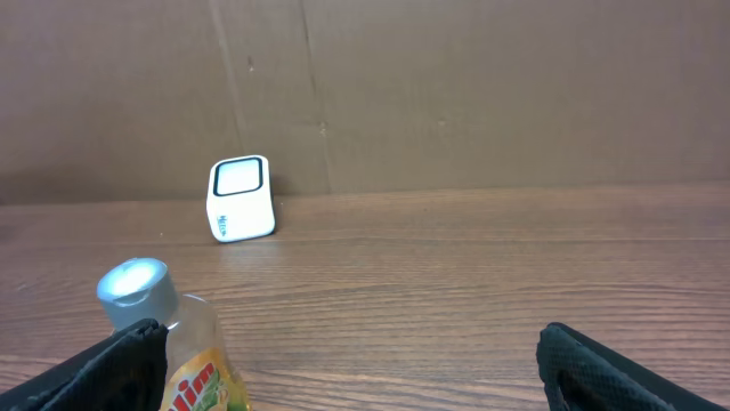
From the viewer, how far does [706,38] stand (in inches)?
18.88

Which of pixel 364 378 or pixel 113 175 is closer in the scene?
pixel 364 378

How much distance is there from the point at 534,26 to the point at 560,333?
534 mm

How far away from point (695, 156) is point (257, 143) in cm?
68.4

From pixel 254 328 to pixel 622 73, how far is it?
0.58m

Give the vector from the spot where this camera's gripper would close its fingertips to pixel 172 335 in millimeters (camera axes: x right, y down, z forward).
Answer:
(-100, 35, 100)

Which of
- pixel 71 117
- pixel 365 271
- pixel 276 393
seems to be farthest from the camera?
pixel 71 117

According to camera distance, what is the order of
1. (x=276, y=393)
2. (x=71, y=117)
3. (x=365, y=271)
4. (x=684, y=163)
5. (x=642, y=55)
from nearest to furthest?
(x=276, y=393), (x=365, y=271), (x=642, y=55), (x=684, y=163), (x=71, y=117)

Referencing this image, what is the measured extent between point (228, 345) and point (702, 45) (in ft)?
2.24

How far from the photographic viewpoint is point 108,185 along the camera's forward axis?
735 millimetres

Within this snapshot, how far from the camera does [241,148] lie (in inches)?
25.74

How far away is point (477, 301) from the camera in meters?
0.37

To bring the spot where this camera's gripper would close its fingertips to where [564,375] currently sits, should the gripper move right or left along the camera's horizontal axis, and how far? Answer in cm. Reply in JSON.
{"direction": "right", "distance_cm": 4.6}

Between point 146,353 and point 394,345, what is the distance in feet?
0.90

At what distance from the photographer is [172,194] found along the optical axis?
71.9 centimetres

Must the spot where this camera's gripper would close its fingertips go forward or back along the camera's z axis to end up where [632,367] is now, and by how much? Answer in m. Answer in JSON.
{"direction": "back", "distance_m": 0.026}

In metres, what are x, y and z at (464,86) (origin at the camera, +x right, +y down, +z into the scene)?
(0.154, -0.175, 0.550)

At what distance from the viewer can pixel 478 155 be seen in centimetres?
59.2

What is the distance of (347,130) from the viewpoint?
1.996 feet

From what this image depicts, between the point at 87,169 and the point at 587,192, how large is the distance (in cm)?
90.7

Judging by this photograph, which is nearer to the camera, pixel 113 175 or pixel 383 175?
pixel 383 175

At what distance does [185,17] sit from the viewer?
0.57 meters

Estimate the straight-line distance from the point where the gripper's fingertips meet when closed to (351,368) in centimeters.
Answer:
24.2

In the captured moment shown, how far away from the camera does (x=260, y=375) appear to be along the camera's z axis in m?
0.32

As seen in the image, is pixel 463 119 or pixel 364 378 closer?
pixel 364 378

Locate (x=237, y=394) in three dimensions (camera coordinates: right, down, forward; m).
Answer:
(-0.080, 0.123, 0.238)

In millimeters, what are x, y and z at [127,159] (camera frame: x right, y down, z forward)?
(-448, -85, 701)
